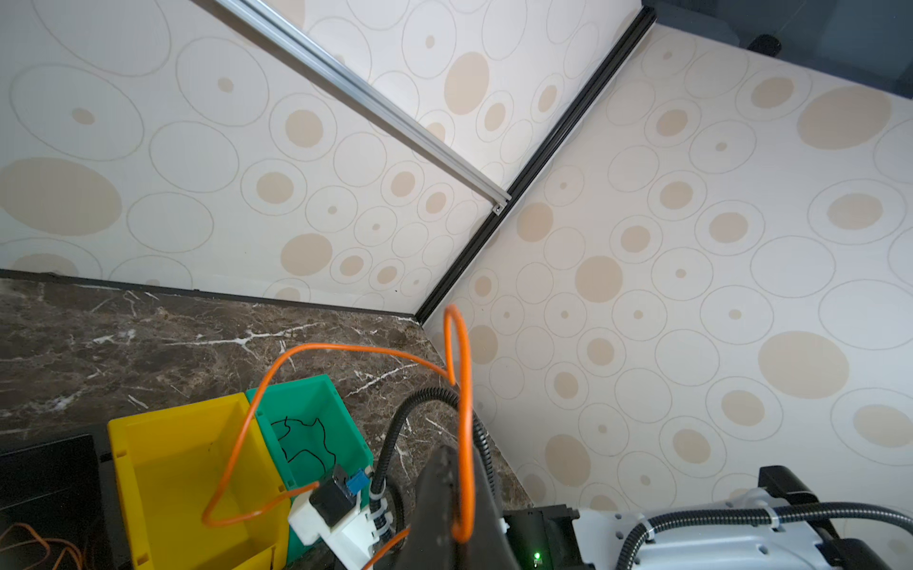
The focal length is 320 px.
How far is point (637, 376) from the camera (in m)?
0.683
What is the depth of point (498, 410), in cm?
86.2
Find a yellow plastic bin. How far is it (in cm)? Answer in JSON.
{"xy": [169, 446], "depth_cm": 35.9}
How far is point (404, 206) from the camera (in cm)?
74.2
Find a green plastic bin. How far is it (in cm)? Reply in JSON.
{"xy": [305, 400], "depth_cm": 48.3}
